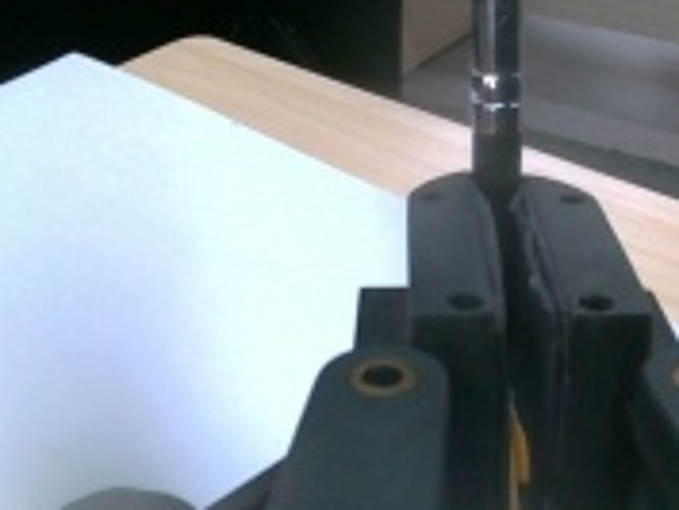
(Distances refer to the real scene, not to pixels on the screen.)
### How much is the distance from pixel (9, 339) to pixel (201, 362)?
9.1 centimeters

### How much is the distance from pixel (458, 151) to pixel (374, 9)?
95.5 centimeters

### How much is the distance from pixel (339, 47) to pixel (677, 174)?
68.4 centimeters

### If you measured from the camera, would pixel (201, 362) or pixel (677, 174) be closer?
pixel (201, 362)

